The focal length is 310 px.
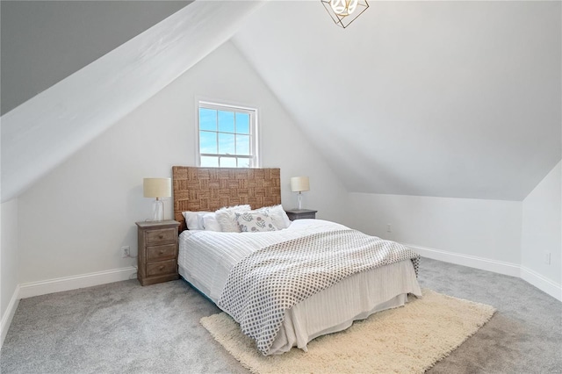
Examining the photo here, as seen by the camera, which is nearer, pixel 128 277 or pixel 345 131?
pixel 128 277

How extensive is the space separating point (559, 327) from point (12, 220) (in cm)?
473

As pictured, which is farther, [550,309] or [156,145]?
[156,145]

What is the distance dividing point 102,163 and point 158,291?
5.14 feet

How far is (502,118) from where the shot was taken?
283 centimetres

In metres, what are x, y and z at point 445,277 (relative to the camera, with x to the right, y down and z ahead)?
(1.94, 1.07, 3.61)

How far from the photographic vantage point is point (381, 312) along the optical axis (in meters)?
2.61

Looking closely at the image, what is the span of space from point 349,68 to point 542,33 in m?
1.72

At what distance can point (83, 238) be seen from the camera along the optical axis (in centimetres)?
340

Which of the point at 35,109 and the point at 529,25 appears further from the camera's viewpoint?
the point at 529,25

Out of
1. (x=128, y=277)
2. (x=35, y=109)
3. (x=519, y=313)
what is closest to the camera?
(x=35, y=109)

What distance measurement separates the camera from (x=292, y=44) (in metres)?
3.71

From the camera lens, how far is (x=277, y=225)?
3793 mm

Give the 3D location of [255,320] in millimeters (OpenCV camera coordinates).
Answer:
(-168, 895, 2061)

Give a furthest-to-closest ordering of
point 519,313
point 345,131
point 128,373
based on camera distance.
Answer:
1. point 345,131
2. point 519,313
3. point 128,373

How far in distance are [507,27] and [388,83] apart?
117 centimetres

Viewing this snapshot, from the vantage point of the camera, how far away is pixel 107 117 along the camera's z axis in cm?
224

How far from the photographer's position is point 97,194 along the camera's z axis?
3461 mm

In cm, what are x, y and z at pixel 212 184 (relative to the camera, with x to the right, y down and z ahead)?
(-94, -3, 422)

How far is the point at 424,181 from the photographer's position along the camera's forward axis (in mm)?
4273

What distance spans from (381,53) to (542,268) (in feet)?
9.26

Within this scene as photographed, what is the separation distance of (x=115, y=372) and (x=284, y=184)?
3.50 m

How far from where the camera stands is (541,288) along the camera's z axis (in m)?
3.21
